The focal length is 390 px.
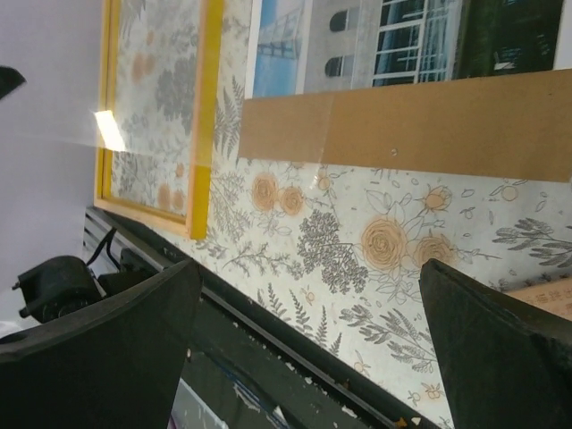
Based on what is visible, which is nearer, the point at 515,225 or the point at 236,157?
the point at 515,225

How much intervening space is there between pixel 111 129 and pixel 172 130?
0.723ft

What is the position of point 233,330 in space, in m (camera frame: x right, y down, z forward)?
(-0.058, 0.129, 0.434)

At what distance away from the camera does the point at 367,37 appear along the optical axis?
0.297 m

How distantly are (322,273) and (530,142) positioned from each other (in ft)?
0.627

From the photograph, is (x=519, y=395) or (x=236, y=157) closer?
(x=519, y=395)

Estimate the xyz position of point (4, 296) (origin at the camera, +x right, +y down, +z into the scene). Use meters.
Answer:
(-0.332, 0.097, 0.473)

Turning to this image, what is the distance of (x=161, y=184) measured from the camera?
0.557m

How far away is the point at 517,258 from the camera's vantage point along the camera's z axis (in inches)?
8.82

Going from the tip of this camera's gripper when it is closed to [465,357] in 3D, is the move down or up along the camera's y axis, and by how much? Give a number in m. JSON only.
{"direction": "down", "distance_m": 0.019}

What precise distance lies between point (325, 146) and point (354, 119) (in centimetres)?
3.6

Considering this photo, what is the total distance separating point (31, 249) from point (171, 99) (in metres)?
0.437

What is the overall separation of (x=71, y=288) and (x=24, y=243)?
34.5 cm

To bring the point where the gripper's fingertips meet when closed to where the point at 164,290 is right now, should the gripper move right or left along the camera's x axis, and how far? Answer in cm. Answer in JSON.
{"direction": "left", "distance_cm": 4.5}

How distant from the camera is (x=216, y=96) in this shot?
17.96 inches

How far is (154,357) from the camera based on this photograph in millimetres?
108

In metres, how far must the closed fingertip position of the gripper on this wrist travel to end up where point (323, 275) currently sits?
0.194

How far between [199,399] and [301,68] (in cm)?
40.4

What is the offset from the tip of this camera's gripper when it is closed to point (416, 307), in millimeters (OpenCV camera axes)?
(86, 48, 124)

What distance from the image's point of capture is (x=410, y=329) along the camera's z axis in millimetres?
276

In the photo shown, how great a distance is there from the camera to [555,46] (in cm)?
20.5

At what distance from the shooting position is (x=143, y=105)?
1.967 feet

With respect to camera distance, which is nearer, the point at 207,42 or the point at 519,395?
the point at 519,395

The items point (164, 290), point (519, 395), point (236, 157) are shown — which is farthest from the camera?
point (236, 157)

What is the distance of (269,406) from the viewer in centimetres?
38.9

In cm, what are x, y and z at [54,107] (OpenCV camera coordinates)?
(-40.6, -18.7, 70.3)

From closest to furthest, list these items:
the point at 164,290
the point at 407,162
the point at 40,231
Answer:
the point at 164,290
the point at 407,162
the point at 40,231
